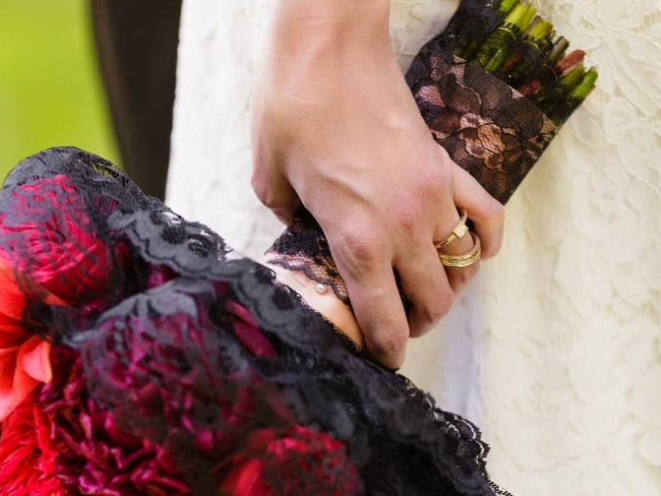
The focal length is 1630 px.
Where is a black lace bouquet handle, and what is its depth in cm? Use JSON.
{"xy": [473, 107], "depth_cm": 70.7}
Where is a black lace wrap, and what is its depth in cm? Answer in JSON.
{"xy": [477, 117], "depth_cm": 70.6}
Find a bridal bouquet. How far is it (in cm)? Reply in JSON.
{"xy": [190, 481], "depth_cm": 59.6}
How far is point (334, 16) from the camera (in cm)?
66.3
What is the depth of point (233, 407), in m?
0.60
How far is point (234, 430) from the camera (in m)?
0.60
